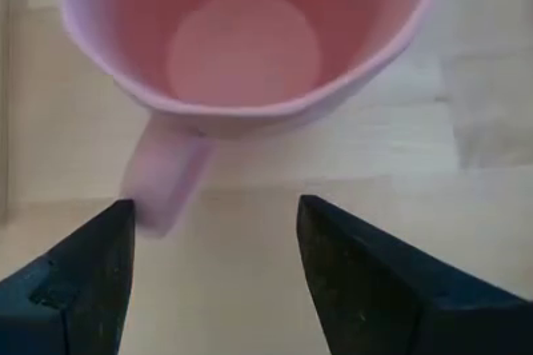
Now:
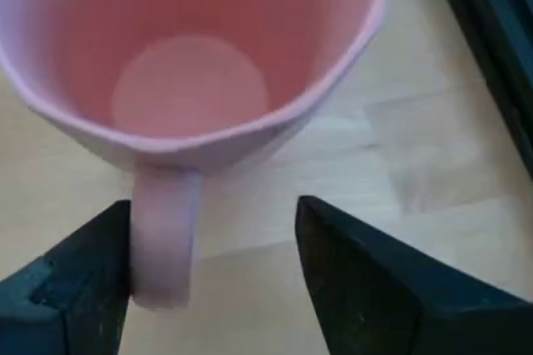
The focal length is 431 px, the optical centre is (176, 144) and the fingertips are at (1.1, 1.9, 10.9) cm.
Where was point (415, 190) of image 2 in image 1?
[478, 145]
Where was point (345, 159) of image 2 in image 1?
[412, 109]
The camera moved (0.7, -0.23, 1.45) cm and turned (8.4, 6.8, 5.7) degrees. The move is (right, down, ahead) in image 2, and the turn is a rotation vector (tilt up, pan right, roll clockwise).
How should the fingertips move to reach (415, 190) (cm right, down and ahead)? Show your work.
Match in image 1: (478, 145)
Lens distortion: small, but the point shifts too little to triangulate reliably
Estimated depth ≈ 16.5 cm
Right of the camera = (x - centre x) × depth / focal length = (415 - 176) × 16.5 / 431 = 9.1 cm
Down from the camera = (y - centre y) × depth / focal length = (190 - 144) × 16.5 / 431 = 1.8 cm
From the fingertips = (right, down, depth) - fingertips = (9.1, 1.8, 16.5) - (1.1, 1.9, 10.9) = (8.0, -0.1, 5.6) cm
Would closing now pinch that exact spot? no
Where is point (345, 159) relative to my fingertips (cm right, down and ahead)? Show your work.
Match in image 1: (412, 109)
Lens distortion: small
With the camera's turn undone = (412, 109) rotated by (-8.4, -6.8, -5.7) degrees = (347, 153)
Disparity in y = 153 - 159 = -6 px, too small to triangulate
Estimated depth ≈ 17.1 cm
Right of the camera = (x - centre x) × depth / focal length = (345 - 176) × 17.1 / 431 = 6.7 cm
Down from the camera = (y - centre y) × depth / focal length = (159 - 144) × 17.1 / 431 = 0.6 cm
From the fingertips = (right, down, depth) - fingertips = (6.7, 0.6, 17.1) - (1.1, 1.9, 10.9) = (5.6, -1.3, 6.2) cm
Would closing now pinch that exact spot? no
